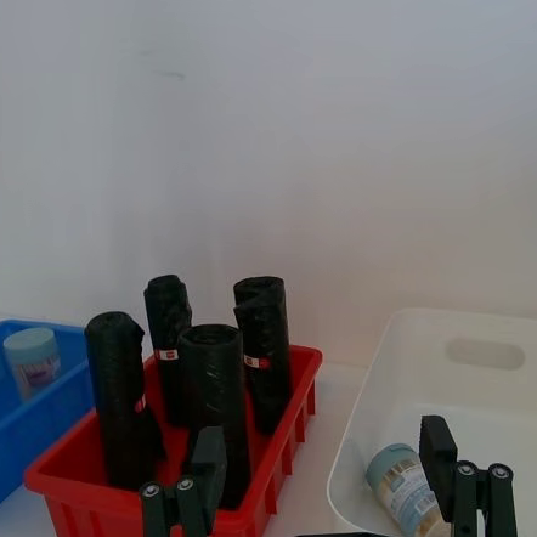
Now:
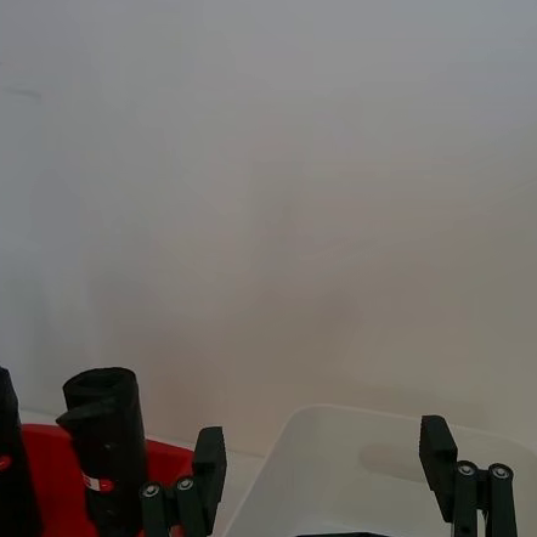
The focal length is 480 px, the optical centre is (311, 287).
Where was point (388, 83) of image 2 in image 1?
[468, 45]
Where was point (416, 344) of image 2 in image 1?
[491, 262]
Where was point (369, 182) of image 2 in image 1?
[453, 128]
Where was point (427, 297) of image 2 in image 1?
[501, 221]
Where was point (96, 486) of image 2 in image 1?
[256, 364]
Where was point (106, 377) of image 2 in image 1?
[261, 282]
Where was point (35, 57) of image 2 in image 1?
[178, 44]
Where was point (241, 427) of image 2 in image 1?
[342, 341]
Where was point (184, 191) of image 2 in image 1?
[298, 145]
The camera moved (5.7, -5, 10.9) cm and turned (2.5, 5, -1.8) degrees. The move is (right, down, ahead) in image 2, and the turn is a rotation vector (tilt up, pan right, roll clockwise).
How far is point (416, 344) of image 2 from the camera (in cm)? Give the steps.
Same point in image 1: (491, 262)
Lens distortion: small
Corrected for the turn = (491, 262) rotated by (-2.5, -5, 1.8) degrees = (445, 288)
Disparity in y = 288 - 344 = -56 px
Pixels from centre = 288 - 287 = 1 px
Depth = (focal length * move down - pixels from centre * move ahead) / disparity = (480 * (-5) - 1 * 10.9) / (-56) = (-2400 - 10.9) / (-56) = -2410.9 / (-56) = 43.1 cm
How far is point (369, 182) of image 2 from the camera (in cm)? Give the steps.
Same point in image 1: (453, 128)
Lens distortion: small
Corrected for the turn = (453, 128) rotated by (-2.5, -5, 1.8) degrees = (411, 158)
Disparity in x = 411 - 369 = 42 px
Pixels from centre = 411 - 311 = 100 px
Depth = (focal length * move right - pixels from centre * move ahead) / disparity = (480 * 5.7 - 100 * 10.9) / 42 = (2736 - 1090) / 42 = 1646 / 42 = 39.2 cm
